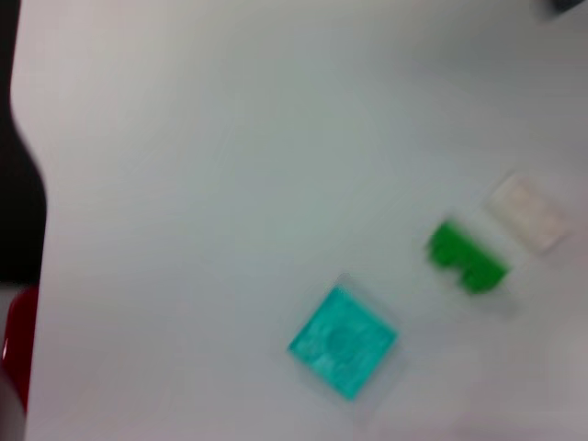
distance from the green block located at x=466, y=259 to the white block located at x=528, y=213 is roughly four centimetres
Seen from the camera, of the green block located at x=466, y=259 and the spot at pixel x=327, y=71 the further one is the spot at pixel x=327, y=71.
The actual distance between the spot at pixel x=327, y=367 and the spot at pixel x=339, y=17 is close to sixteen centimetres.
From where the picture was taken, the teal block located at x=342, y=341 is about twenty-two centimetres away.
